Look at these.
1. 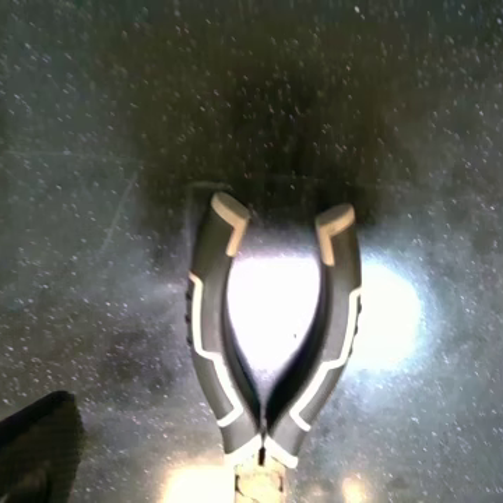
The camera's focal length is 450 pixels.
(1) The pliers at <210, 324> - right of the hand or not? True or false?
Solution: false
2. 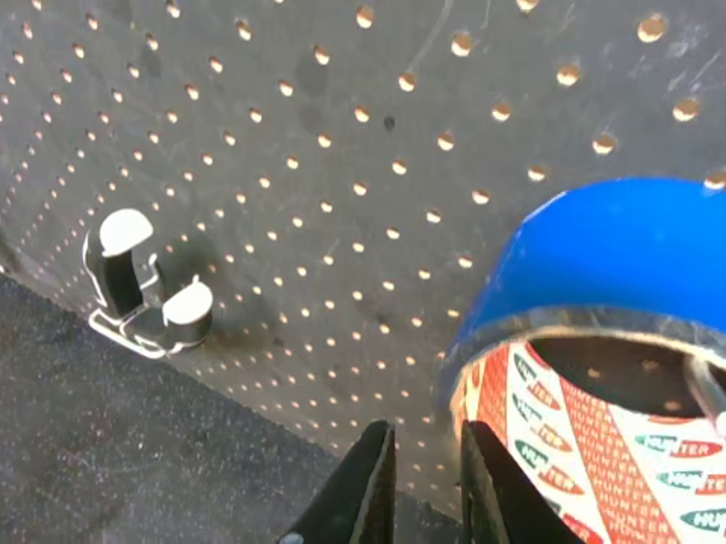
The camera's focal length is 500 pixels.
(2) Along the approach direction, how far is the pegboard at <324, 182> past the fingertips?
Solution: Moving straight along its axis, the tool tip reaches the level of the pegboard at <324, 182> after 88 mm.
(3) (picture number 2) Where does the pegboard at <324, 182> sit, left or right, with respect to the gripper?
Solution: With the gripper as reference, the pegboard at <324, 182> sits to the left.
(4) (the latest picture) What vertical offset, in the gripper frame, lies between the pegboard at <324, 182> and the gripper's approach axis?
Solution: The up/down move of the end effector in its own frame that lines it up with the pegboard at <324, 182> is 23 mm up.
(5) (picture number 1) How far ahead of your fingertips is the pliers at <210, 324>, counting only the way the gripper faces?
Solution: Looking down the gripper's axis, the fingertips are behind the pliers at <210, 324> by 48 mm.
